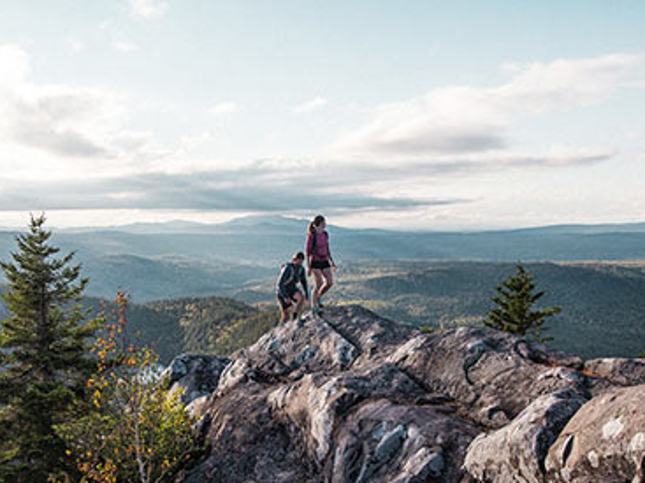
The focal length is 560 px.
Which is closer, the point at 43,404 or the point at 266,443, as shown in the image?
the point at 266,443

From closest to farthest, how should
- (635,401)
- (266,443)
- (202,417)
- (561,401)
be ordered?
1. (635,401)
2. (561,401)
3. (266,443)
4. (202,417)

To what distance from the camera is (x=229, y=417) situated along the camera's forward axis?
19426 millimetres

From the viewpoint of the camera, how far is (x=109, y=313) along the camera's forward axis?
15566 millimetres

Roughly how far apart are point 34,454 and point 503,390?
68.0 feet

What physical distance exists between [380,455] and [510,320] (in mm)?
46540

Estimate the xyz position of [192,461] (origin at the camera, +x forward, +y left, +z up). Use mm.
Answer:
(18873, 4445, -7504)

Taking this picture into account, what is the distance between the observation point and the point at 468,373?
1553 cm

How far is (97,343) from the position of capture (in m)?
16.4

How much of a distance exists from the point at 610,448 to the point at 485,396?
589cm

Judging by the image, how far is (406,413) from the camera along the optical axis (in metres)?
13.5

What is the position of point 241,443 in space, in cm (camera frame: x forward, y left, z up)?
(1784, 261, -652)

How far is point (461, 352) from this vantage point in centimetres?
1643

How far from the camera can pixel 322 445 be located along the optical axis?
1480 cm

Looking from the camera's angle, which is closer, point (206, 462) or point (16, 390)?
point (206, 462)

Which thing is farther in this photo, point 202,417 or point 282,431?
point 202,417

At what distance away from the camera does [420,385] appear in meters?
16.0

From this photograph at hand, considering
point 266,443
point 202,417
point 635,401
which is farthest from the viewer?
point 202,417

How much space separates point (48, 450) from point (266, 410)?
12335mm

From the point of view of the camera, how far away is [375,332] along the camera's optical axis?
21.0m

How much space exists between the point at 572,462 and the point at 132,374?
13779mm

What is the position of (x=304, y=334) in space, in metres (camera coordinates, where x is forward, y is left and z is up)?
(22.49, 0.72, -3.78)

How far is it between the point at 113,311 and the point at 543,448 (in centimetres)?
1080
